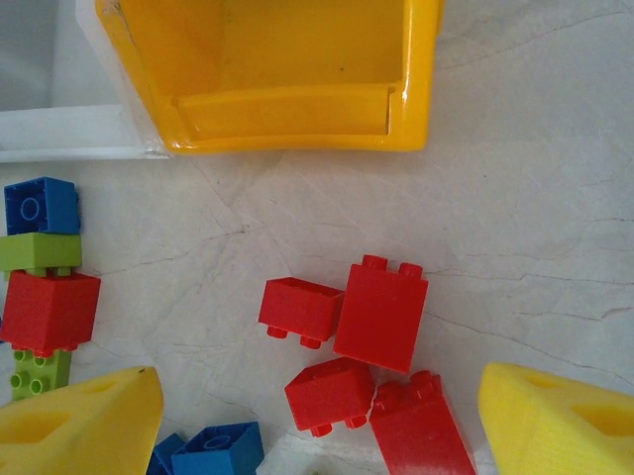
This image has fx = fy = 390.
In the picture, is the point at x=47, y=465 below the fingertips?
Yes.

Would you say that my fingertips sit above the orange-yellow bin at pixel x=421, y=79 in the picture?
No.

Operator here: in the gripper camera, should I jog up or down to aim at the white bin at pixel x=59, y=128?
Looks like up.

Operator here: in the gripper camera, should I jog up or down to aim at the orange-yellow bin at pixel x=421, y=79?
Looks like up.

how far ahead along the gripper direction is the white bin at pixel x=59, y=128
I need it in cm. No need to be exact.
That'd be 13 cm.

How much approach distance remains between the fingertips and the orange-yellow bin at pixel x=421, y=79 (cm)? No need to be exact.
Something like 8 cm.

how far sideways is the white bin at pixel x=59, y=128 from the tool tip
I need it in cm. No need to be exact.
Approximately 13 cm left.

